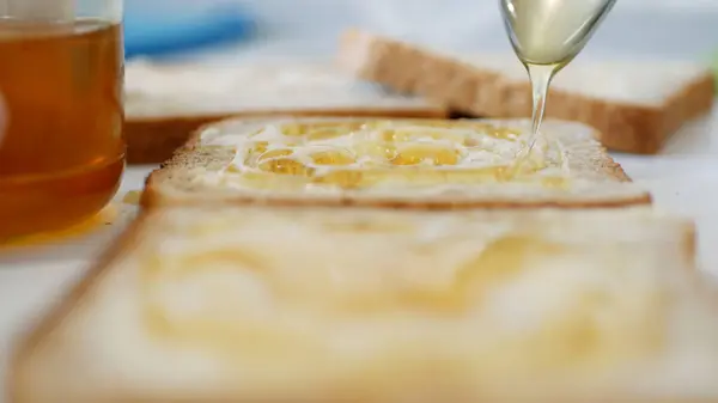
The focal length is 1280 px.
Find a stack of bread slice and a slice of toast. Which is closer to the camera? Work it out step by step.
Stack of bread slice: pixel (572, 95), depth ≈ 38.0 cm
Slice of toast: pixel (390, 165), depth ≈ 27.6 cm
Comparison: 27.6 < 38.0
Closer to the camera: slice of toast
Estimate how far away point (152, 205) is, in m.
0.257
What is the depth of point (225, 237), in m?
0.240
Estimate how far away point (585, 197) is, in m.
0.256
